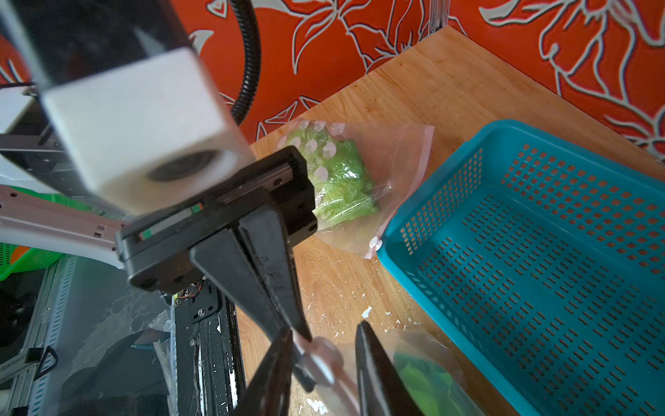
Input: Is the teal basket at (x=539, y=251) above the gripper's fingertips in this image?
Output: yes
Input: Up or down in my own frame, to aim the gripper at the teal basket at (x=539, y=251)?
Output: down
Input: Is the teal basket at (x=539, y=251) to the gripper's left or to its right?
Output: right
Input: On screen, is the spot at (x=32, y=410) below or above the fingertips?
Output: below
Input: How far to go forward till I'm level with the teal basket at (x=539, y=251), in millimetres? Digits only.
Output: 211
